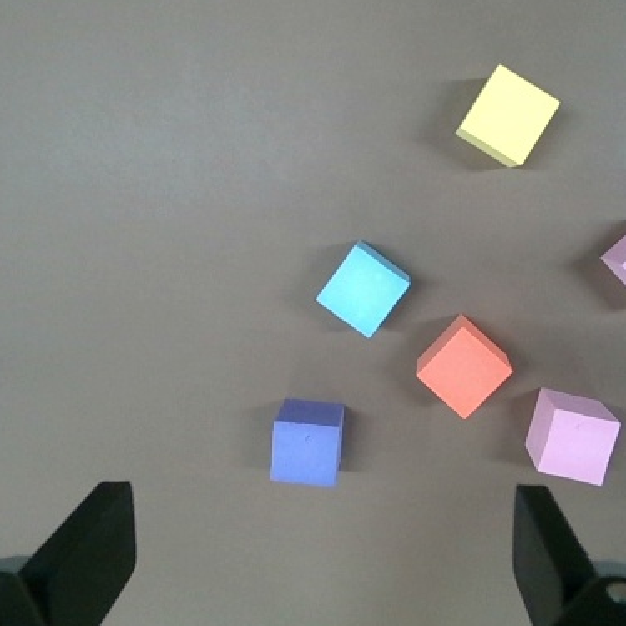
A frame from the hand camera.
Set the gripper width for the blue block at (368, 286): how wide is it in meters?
approx. 0.06 m
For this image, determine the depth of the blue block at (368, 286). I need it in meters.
approx. 0.57 m
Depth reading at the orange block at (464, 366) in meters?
approx. 0.57 m
